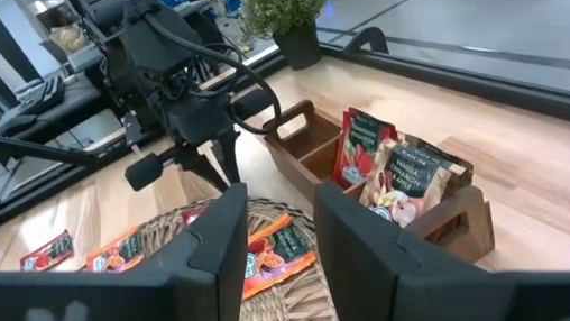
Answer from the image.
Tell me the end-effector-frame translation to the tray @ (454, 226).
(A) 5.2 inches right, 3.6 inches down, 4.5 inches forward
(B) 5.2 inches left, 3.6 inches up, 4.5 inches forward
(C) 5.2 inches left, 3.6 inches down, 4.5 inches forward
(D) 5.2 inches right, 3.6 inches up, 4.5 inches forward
A
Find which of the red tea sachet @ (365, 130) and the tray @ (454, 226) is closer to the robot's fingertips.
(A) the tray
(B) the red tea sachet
A
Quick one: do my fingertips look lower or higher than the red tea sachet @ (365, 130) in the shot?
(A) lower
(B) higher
A
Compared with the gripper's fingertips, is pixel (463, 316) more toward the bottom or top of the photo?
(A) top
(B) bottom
B
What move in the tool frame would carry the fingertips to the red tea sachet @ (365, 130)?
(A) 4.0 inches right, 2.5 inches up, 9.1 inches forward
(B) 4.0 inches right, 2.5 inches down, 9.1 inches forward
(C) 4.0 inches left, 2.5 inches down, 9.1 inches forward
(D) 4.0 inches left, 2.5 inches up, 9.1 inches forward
B
